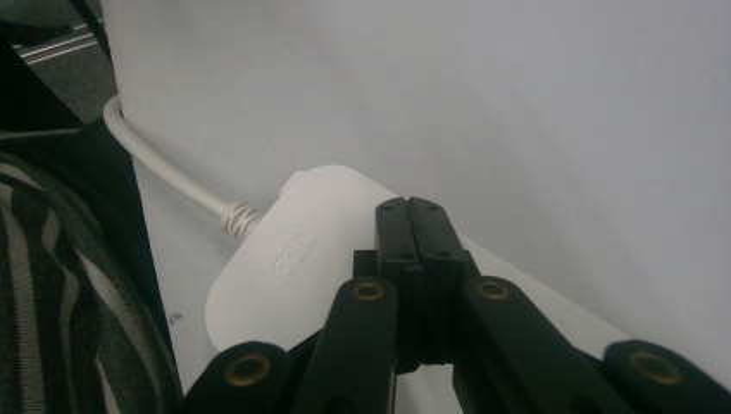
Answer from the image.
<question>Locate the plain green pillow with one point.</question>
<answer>I can't answer that: there isn't a plain green pillow in the photo.</answer>
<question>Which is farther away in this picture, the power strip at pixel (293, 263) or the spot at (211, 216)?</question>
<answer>the spot at (211, 216)</answer>
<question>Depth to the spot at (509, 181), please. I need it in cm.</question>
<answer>~15.6 cm</answer>
